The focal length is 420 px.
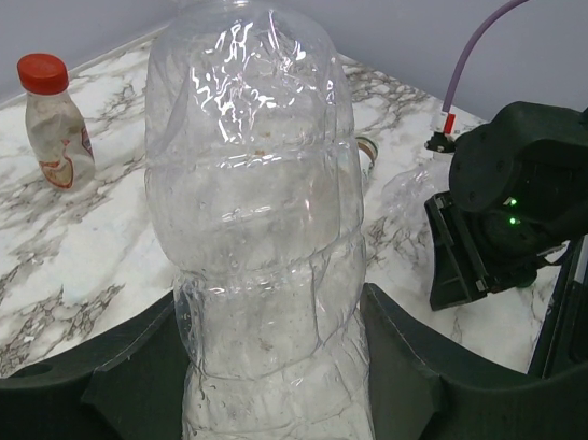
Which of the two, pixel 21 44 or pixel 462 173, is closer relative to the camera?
pixel 462 173

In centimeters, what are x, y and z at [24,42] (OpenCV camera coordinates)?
(-36.6, -24.1, 58.3)

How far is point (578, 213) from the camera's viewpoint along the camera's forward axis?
0.267m

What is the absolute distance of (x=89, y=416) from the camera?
6.6 centimetres

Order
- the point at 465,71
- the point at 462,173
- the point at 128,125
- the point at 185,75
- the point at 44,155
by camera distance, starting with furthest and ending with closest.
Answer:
the point at 465,71, the point at 128,125, the point at 44,155, the point at 462,173, the point at 185,75

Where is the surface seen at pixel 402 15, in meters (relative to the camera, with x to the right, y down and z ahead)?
(0.178, -0.336, 0.703)

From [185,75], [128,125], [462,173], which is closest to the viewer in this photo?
[185,75]

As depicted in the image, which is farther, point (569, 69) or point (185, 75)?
point (569, 69)

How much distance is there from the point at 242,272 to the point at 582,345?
1.510 feet

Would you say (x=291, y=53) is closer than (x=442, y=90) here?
Yes

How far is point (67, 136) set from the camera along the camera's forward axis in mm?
451

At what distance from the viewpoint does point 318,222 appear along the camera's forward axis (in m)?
0.116

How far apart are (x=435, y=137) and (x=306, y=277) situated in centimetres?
33.1

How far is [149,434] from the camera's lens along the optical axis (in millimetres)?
91

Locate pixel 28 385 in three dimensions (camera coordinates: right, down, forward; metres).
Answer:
(-0.038, 0.024, 0.060)

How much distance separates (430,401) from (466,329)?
406mm

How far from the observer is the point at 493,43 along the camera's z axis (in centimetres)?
65.4

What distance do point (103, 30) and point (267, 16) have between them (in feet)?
2.240

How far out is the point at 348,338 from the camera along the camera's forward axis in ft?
0.415

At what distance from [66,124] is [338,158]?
41.7cm

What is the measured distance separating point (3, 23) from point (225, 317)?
627 millimetres

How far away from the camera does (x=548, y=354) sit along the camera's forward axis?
422 millimetres

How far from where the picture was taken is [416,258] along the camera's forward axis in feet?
1.587
